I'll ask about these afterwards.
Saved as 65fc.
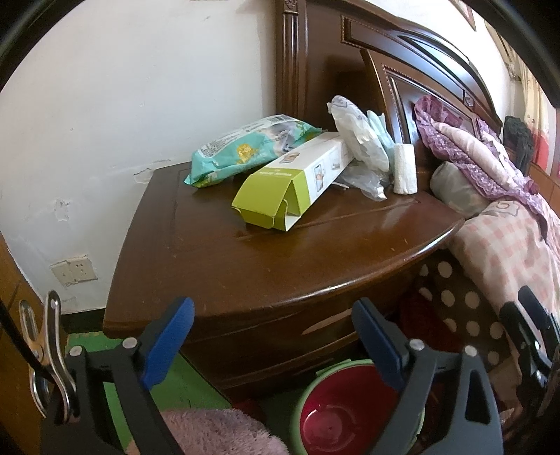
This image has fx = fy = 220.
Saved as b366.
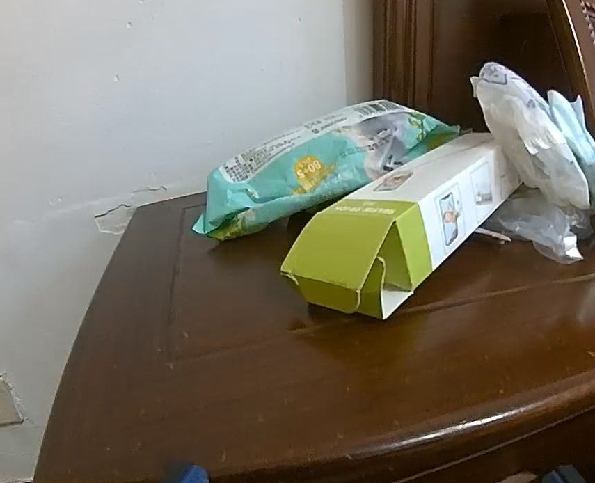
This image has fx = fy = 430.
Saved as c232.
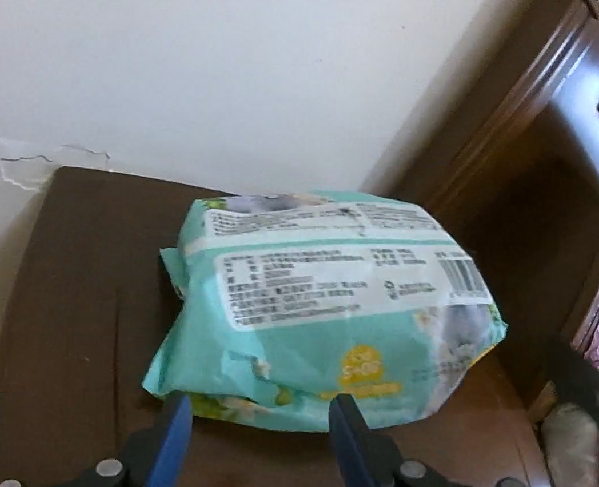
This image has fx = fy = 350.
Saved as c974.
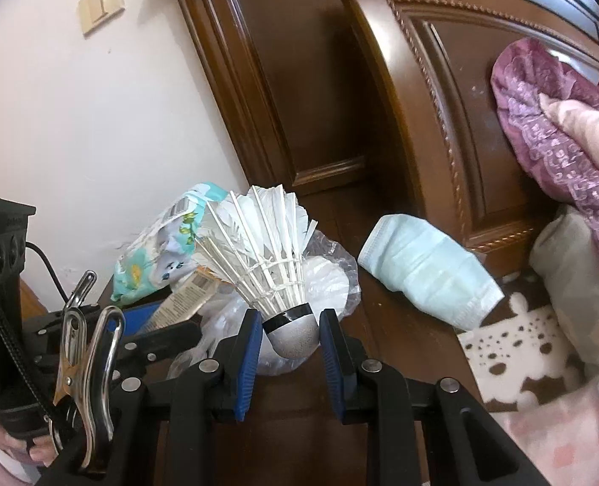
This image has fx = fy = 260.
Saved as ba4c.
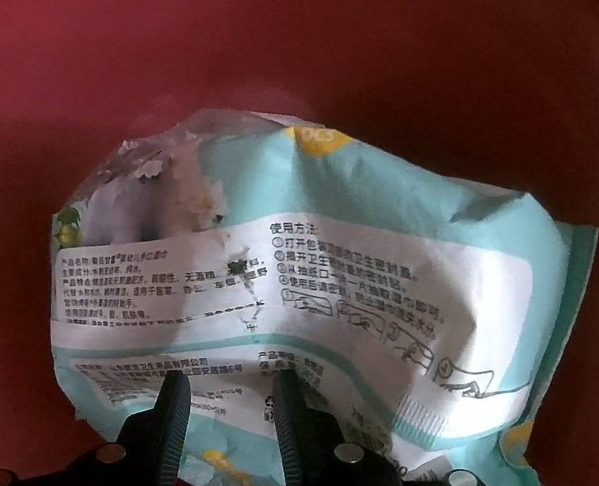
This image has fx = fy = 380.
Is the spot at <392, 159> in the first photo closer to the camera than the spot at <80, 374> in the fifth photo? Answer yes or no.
No.

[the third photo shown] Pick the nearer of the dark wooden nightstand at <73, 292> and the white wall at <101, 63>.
dark wooden nightstand

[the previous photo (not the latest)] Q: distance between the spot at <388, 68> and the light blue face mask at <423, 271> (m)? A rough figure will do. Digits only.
0.17

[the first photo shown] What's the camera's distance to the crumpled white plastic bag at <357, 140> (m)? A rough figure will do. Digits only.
0.24

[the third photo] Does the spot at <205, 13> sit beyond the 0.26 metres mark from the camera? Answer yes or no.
No.

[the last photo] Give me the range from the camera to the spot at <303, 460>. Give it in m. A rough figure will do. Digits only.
0.07

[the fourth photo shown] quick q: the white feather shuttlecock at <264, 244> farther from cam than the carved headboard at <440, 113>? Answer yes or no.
No.

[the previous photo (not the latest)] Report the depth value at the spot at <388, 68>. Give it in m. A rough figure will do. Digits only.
0.18

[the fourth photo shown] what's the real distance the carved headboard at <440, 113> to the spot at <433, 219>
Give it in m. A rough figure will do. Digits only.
0.10

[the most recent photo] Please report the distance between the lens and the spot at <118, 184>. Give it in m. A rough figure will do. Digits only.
0.09

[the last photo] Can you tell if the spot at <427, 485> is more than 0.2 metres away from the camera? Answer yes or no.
No.

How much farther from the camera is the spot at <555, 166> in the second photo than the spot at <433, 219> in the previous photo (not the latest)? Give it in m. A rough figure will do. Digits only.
0.04

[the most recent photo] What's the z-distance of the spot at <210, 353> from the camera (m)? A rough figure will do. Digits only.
0.10

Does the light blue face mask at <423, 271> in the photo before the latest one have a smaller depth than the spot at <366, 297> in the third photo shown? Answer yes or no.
No.

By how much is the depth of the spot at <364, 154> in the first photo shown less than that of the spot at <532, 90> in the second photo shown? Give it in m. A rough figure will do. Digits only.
0.04

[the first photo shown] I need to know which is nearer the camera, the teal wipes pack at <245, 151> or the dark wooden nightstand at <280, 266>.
dark wooden nightstand

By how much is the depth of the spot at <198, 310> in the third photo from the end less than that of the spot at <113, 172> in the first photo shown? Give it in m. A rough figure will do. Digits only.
0.24

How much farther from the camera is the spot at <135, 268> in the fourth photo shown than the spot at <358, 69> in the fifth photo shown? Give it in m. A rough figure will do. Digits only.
0.15

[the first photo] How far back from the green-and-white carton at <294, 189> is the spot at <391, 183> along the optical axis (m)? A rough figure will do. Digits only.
0.10

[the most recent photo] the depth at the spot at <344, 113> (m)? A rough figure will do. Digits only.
0.10

